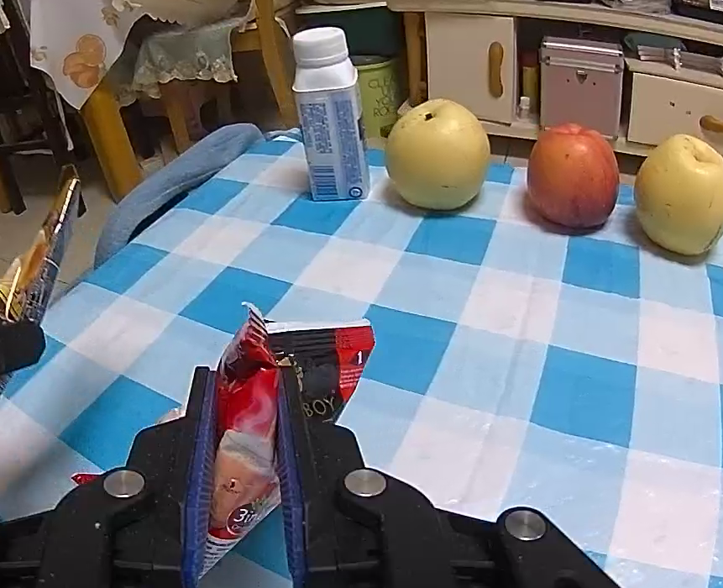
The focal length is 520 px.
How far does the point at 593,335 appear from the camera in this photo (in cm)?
28.5

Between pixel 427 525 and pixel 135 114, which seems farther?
pixel 135 114

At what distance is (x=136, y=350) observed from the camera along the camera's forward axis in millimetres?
301

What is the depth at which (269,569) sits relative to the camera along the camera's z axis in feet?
0.642

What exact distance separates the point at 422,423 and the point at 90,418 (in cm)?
18.3

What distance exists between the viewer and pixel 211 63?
131.1cm

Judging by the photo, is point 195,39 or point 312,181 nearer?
point 312,181

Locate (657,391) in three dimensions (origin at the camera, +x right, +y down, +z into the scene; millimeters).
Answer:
(165, 55, 248)

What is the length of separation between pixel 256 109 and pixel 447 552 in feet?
6.420

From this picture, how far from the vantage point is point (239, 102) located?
1.827 metres

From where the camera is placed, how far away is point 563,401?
0.831ft

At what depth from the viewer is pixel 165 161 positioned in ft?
5.210

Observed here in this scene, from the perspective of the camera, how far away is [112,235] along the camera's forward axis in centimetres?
42.0

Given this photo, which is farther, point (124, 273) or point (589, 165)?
point (124, 273)

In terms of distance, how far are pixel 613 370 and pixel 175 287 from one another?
0.290m

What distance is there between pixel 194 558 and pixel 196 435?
0.028 m

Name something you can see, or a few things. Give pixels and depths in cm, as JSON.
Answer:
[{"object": "coffee sachet", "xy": [44, 244], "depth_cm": 18.4}, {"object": "red snack wrapper", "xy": [249, 412], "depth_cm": 12.2}, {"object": "white bottle", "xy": [327, 118], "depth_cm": 37.3}, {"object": "red apple", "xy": [573, 177], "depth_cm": 33.1}]

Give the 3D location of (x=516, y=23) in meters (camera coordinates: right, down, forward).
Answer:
(0.425, -0.663, 1.152)
